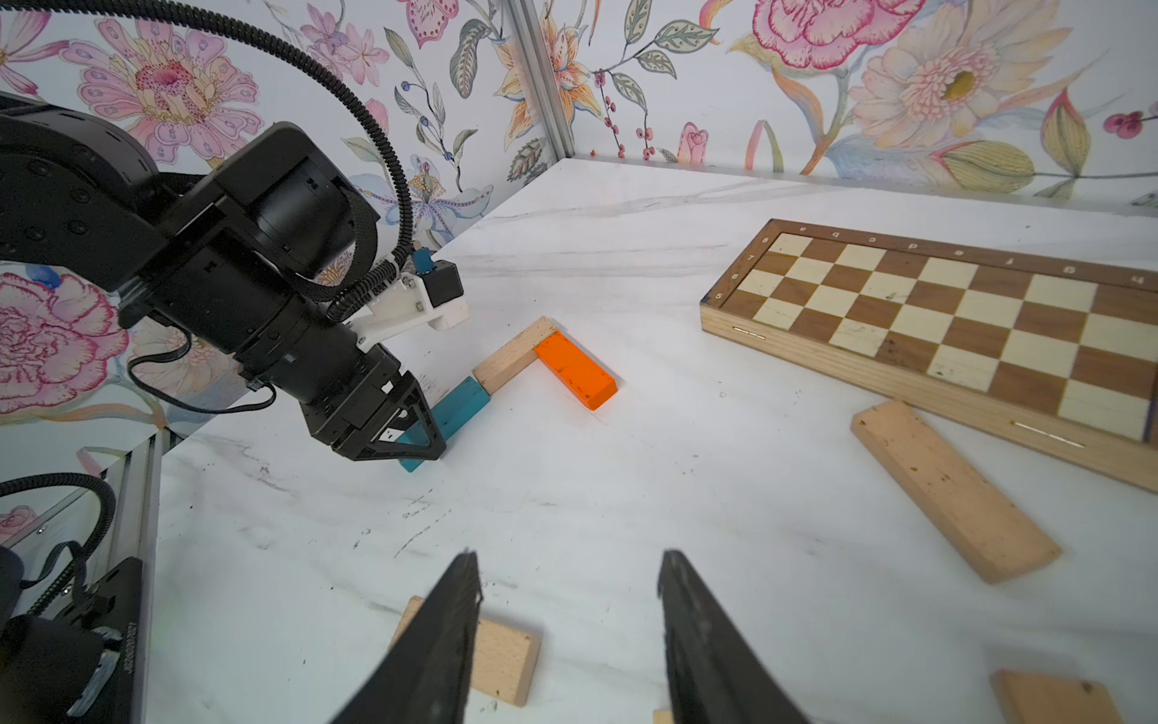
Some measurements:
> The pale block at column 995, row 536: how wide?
Approximately 3.4 cm
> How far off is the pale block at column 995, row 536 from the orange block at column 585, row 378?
Approximately 24.6 cm
